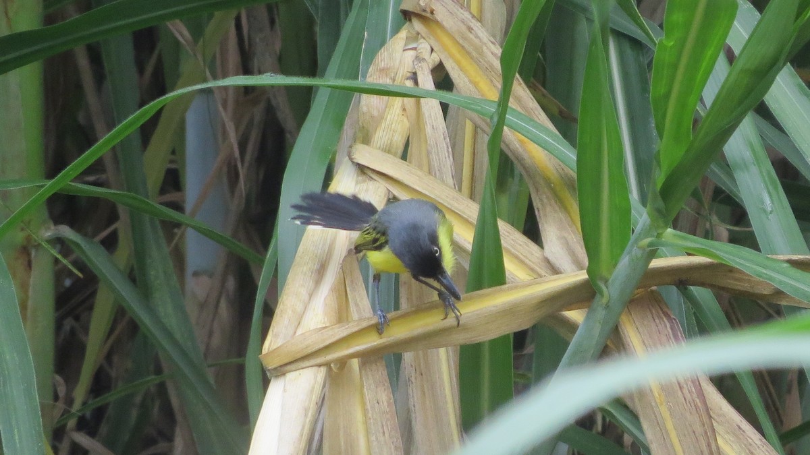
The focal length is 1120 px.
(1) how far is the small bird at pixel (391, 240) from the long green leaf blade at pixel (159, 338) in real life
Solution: 17.0 cm
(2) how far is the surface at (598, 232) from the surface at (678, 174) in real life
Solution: 4.3 cm
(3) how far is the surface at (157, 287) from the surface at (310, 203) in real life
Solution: 22.8 cm
